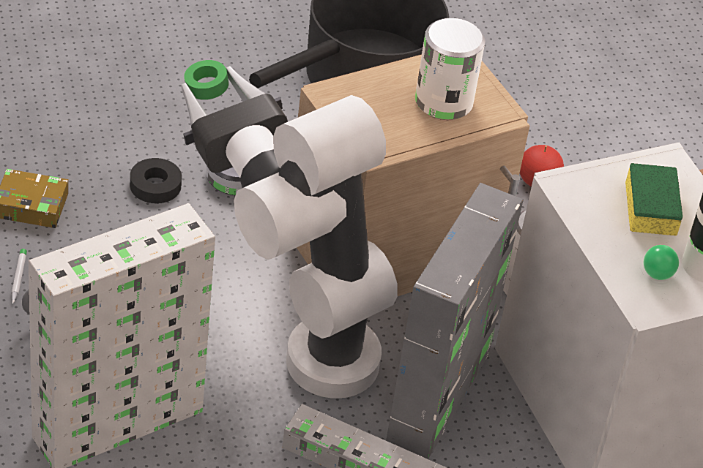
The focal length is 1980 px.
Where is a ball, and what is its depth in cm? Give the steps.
Pixel: (660, 262)
Edges: (644, 262), (678, 262)
Size in the image = 678 − 644 = 34 px
Real size ≈ 3.8 cm
Distance from the camera = focal length × real size ÷ size in the image = 1980 × 3.8 ÷ 34 = 221.3 cm
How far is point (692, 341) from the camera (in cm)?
224.0
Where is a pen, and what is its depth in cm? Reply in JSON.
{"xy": [18, 273], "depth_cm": 255.7}
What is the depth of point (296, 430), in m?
2.382
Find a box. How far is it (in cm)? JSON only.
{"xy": [32, 197], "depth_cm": 263.0}
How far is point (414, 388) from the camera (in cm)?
234.1
